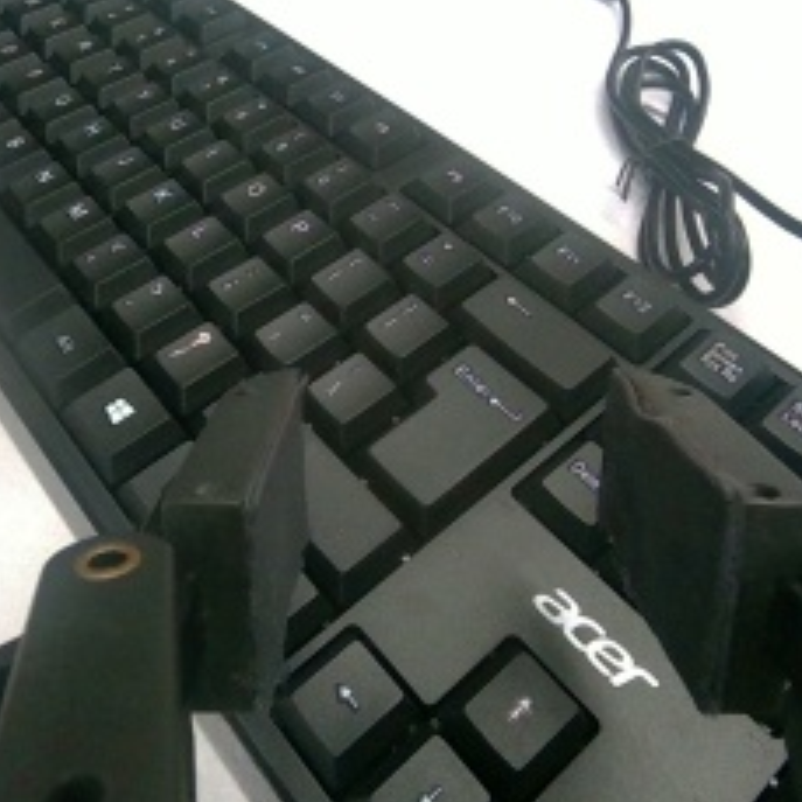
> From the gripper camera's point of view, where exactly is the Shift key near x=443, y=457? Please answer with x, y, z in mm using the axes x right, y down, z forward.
[11, 12, 141]
